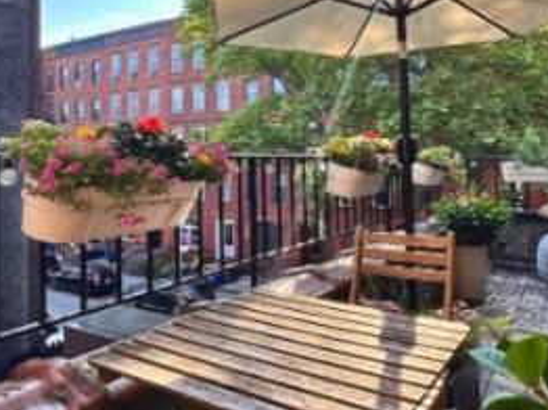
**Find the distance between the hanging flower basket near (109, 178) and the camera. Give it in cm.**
162.2cm

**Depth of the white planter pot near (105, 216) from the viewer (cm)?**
165.3cm

